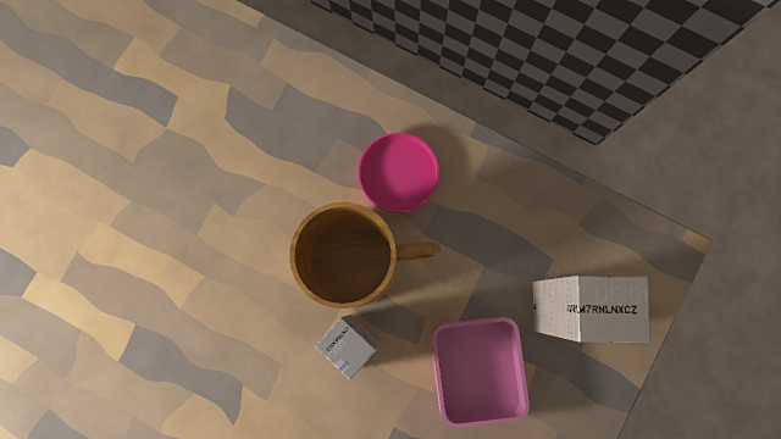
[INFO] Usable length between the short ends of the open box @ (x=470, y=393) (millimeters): 80
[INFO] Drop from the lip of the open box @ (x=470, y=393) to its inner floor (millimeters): 27
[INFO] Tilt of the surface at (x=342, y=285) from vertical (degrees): 90
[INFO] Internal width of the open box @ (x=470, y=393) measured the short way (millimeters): 67
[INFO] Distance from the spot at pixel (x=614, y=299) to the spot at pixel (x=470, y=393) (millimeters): 187
